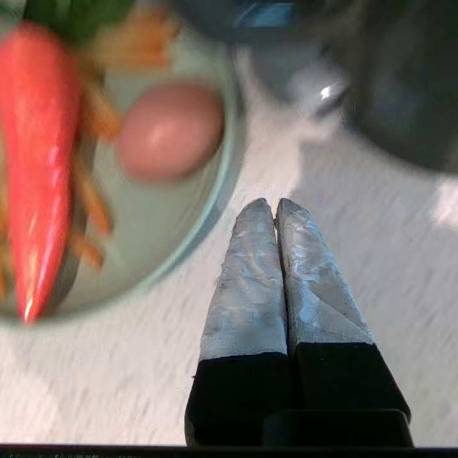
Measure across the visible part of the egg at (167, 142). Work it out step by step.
Real size ≈ 5.4 cm
Opposite edges: (155, 182), (187, 81)
Size in pixels = √((187 - 155)² + (182 - 81)²) = 106 px
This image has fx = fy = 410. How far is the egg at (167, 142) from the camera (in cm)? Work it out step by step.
Distance = focal length × real size / size in pixels = 410 × 5.4 / 106 = 20.9 cm
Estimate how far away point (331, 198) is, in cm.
19.8
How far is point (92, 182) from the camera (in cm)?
24.1
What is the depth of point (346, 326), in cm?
8.7
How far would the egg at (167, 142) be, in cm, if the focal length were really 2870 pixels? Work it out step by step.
Distance = focal length × real size / size in pixels = 2870 × 5.4 / 106 = 146.2 cm
